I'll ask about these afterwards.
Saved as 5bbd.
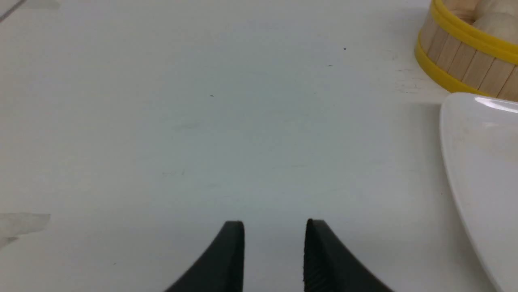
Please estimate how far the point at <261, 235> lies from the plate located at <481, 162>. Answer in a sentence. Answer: From the point at <261, 235> to the plate located at <481, 162> it is 198mm.
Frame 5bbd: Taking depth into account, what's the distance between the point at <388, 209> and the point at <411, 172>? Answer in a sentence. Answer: Measured point to point, the point at <388, 209> and the point at <411, 172> are 47mm apart.
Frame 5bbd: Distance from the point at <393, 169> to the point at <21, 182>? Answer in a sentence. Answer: The distance from the point at <21, 182> to the point at <393, 169> is 284mm.
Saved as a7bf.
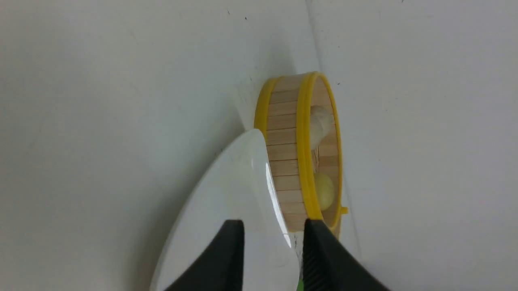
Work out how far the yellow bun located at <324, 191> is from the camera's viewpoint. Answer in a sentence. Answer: From where the picture was taken, the yellow bun located at <324, 191> is about 555mm away.
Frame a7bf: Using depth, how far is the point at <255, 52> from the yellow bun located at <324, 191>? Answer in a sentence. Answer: The distance separating the point at <255, 52> and the yellow bun located at <324, 191> is roughly 233mm.
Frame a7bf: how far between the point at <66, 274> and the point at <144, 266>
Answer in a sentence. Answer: The actual distance between the point at <66, 274> and the point at <144, 266> is close to 60mm.
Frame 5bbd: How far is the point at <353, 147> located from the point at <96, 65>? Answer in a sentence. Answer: The point at <353, 147> and the point at <96, 65> sit about 276mm from each other.
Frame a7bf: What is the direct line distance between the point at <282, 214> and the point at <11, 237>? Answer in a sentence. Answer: Taking depth into account, the point at <282, 214> and the point at <11, 237> are 329mm apart.
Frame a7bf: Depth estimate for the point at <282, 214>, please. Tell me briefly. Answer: The depth of the point at <282, 214> is 457mm.
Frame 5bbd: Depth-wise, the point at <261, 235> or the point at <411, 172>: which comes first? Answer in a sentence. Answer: The point at <261, 235> and the point at <411, 172> differ in depth, and the closer of them is the point at <261, 235>.
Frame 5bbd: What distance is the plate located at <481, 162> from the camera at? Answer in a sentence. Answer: The camera is separated from the plate located at <481, 162> by 305mm.
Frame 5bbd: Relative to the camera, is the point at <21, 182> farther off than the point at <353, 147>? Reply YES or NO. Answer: NO
